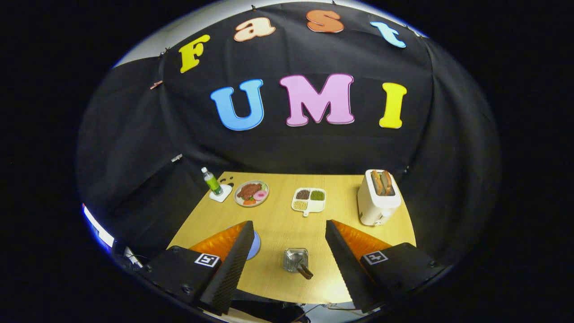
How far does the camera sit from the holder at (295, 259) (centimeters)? 38.5 cm.
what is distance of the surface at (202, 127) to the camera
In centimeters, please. 83.8 cm.
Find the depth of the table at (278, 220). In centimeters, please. 62.4 cm.
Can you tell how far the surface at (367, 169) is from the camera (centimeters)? 85.6 cm.
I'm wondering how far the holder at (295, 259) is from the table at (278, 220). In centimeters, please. 25.9 cm.
